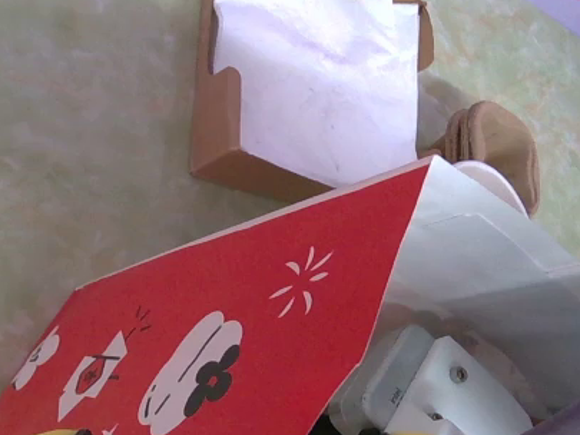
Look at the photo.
**Question:** What's the distance from my viewpoint to the point at (32, 55) (millimeters)?
**Answer:** 350

**Question:** Let me know the depth of the point at (546, 0). [millimeters]
**Answer:** 805

**Question:** Verify: the point at (126, 123) has smaller depth from the camera than the point at (148, 354). Return a boolean.
**Answer:** False

**Question:** Is the point at (83, 35) at a shallower depth than the point at (287, 108)? Return a boolean.
**Answer:** True

**Question:** Give the 3D distance separating the point at (287, 108) and the point at (83, 35). [millimeters]
**Answer:** 156

